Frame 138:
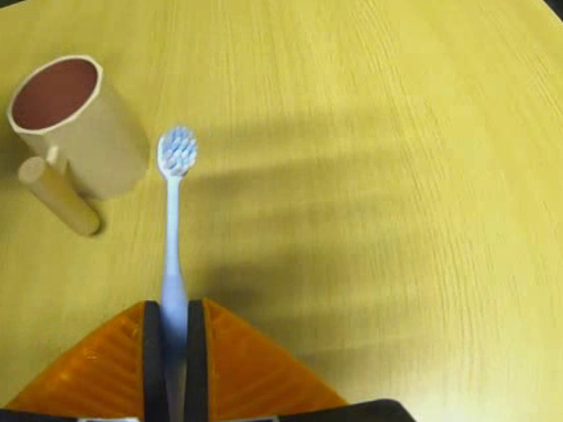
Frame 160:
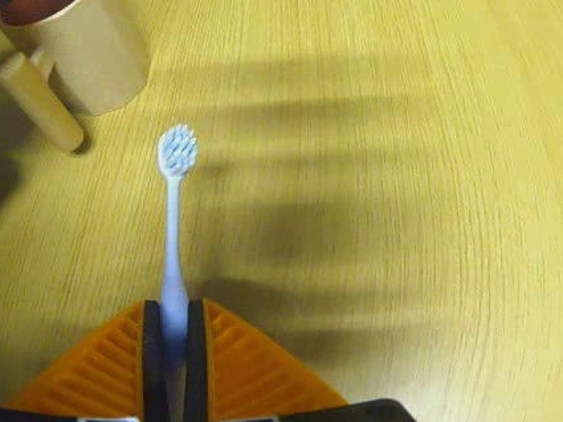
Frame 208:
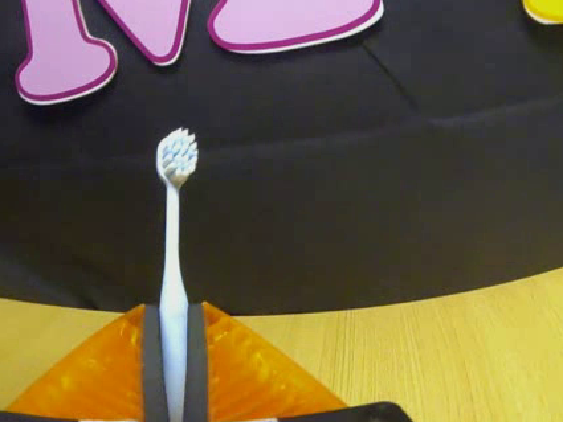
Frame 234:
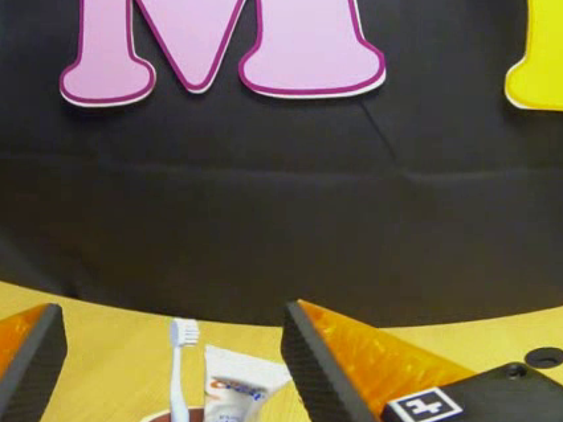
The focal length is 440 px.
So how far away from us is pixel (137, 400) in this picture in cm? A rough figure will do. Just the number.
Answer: 36
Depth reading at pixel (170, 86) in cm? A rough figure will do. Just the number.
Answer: 43
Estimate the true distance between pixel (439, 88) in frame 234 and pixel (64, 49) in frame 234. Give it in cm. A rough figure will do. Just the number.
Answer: 43
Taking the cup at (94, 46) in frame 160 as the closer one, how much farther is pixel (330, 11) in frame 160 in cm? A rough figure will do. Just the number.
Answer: 7
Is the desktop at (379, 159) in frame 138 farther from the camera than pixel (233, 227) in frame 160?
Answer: yes
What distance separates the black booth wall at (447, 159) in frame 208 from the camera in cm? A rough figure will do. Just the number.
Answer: 38
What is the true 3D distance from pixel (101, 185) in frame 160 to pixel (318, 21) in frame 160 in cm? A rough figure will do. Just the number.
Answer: 21
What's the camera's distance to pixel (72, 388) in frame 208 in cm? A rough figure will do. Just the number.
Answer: 9
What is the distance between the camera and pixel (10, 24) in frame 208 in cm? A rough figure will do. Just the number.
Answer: 33
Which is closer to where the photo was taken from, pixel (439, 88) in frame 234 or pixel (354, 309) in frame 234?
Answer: pixel (439, 88) in frame 234
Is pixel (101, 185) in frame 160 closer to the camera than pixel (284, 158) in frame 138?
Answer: yes
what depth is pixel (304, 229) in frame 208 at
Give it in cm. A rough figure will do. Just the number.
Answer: 43
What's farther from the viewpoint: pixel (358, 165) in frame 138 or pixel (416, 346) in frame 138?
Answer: pixel (358, 165) in frame 138
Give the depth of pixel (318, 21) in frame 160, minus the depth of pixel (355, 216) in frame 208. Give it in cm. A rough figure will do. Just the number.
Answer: -12
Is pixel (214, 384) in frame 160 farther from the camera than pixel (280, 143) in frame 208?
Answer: no
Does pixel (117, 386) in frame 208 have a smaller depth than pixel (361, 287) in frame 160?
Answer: yes
